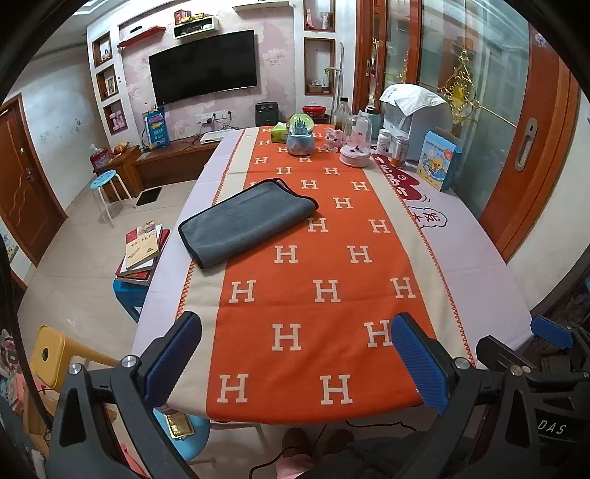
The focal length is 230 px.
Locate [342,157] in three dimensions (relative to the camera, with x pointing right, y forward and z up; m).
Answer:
(0.168, 0.723, 0.315)

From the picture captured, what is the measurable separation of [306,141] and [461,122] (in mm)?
591

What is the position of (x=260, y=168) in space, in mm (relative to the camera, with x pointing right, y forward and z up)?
(-106, 711, 266)

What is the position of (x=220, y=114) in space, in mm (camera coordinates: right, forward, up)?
(-764, 2000, 1420)

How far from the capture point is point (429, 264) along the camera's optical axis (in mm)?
432

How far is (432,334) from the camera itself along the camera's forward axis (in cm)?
32.4

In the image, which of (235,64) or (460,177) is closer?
(460,177)

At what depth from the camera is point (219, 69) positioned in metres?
1.590

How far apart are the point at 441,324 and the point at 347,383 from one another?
0.205 m

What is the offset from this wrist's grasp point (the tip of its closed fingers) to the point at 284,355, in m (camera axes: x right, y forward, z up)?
(-0.012, 0.191, -0.127)

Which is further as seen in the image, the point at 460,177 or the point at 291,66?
the point at 291,66

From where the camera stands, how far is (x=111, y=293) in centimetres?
124.2

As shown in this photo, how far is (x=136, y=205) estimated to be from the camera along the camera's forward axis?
193.5cm

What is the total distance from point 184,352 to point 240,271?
1.138 ft

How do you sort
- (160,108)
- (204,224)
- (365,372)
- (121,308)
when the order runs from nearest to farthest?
(365,372) < (204,224) < (121,308) < (160,108)

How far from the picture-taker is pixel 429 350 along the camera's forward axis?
7.5 centimetres

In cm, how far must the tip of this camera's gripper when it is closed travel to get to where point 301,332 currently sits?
23.8

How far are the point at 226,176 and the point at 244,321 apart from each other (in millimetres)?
499

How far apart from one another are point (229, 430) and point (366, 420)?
62.4 centimetres

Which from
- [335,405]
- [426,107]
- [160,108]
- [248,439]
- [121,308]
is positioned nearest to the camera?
[335,405]

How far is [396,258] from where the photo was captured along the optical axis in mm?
445

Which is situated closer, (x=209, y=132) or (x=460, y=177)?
(x=460, y=177)

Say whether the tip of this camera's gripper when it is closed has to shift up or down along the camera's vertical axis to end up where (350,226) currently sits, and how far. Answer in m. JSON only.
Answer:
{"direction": "up", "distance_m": 0.088}

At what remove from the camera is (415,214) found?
54.6cm

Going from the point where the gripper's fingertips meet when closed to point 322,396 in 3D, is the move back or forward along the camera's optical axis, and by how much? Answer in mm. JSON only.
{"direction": "forward", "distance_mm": 144}

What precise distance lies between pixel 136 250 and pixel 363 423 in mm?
1220

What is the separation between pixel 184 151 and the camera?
1.900 metres
